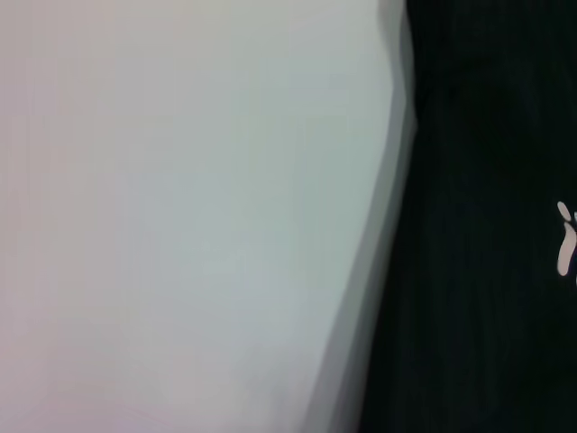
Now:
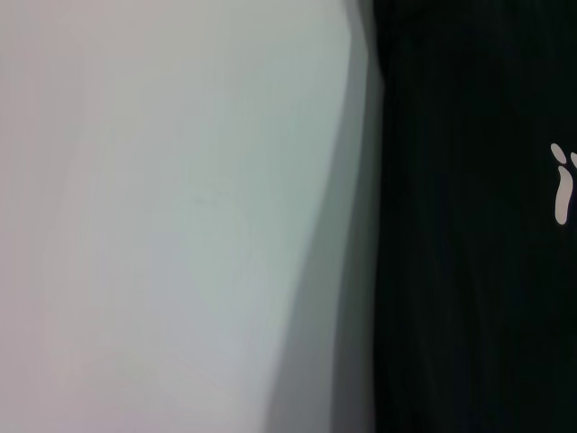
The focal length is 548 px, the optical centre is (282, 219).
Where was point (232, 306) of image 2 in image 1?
[275, 307]
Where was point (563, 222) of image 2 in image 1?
[563, 274]
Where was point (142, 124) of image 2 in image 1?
[216, 139]
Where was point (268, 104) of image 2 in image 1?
[319, 134]
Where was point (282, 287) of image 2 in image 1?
[318, 297]
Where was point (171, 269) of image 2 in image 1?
[229, 267]
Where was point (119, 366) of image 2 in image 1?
[180, 346]
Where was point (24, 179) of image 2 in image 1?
[120, 174]
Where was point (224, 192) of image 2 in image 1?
[277, 206]
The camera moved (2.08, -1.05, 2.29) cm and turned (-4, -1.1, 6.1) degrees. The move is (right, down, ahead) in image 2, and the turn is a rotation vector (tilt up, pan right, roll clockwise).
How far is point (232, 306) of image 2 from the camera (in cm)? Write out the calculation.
Same point in image 1: (275, 307)
Lens distortion: small
Without the rotation = (275, 307) rotated by (4, 1.1, -6.1) degrees = (293, 268)
Disparity in x = 293 - 232 = 61 px
Pixels from centre = 293 - 282 = 11 px
Depth = (focal length * move right - pixels from centre * move ahead) / disparity = (548 * 2.08 - 11 * 2.29) / 61 = (1139.84 - 25.19) / 61 = 1114.65 / 61 = 18.3 cm
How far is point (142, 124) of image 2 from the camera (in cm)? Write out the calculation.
Same point in image 1: (216, 139)
Lens distortion: small
Without the rotation = (216, 139) rotated by (4, 1.1, -6.1) degrees = (216, 107)
Disparity in x = 216 - 142 = 74 px
Pixels from centre = 216 - 282 = -66 px
Depth = (focal length * move right - pixels from centre * move ahead) / disparity = (548 * 2.08 - (-66) * 2.29) / 74 = (1139.84 - (-151.14)) / 74 = 1290.98 / 74 = 17.4 cm
